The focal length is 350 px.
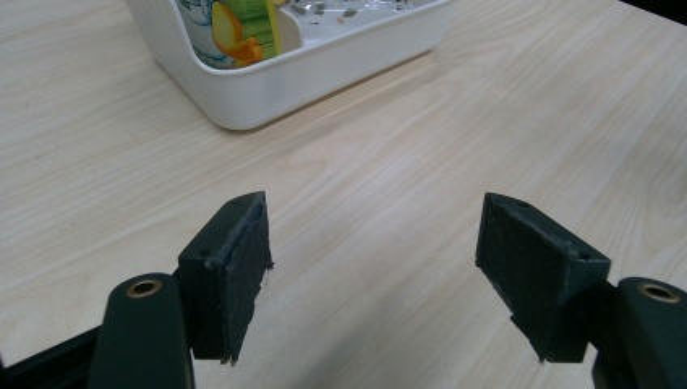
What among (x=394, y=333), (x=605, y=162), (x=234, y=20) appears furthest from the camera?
(x=605, y=162)

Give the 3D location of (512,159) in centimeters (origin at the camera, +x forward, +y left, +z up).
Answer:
(23.5, -11.3, 2.4)

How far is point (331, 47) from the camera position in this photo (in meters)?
0.213

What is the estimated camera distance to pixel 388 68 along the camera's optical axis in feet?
0.943

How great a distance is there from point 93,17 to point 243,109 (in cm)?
20.9

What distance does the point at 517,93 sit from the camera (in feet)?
0.925

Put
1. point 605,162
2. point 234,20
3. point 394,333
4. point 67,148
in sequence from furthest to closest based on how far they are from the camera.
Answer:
1. point 605,162
2. point 67,148
3. point 234,20
4. point 394,333

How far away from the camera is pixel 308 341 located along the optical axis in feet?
0.503

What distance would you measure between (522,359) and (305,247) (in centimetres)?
11.3

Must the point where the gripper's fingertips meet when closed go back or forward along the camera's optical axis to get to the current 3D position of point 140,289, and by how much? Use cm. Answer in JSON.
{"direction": "back", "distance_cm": 4.8}

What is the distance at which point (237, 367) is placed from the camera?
0.475ft

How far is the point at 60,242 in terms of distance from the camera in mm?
171

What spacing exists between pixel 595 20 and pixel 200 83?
1.369 feet

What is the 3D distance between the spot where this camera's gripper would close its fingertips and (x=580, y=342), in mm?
62

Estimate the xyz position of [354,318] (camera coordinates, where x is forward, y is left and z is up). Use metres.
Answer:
(0.161, -0.005, -0.057)

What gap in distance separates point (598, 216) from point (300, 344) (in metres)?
0.190

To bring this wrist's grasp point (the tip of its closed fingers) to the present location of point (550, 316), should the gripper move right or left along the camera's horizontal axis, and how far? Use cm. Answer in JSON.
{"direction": "right", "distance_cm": 3.4}

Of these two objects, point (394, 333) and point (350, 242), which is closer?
point (394, 333)

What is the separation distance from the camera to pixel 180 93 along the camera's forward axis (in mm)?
246

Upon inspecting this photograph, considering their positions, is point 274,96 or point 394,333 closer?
point 394,333

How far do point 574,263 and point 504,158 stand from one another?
18.3cm

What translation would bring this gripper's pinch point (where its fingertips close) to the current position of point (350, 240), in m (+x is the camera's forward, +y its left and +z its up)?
(0.072, 0.006, -0.017)

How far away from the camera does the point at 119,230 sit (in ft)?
0.583

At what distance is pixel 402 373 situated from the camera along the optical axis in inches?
5.86

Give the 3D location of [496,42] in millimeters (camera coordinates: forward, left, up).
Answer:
(328, -144, 143)

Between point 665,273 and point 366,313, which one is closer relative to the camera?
point 366,313

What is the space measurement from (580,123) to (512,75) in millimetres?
69
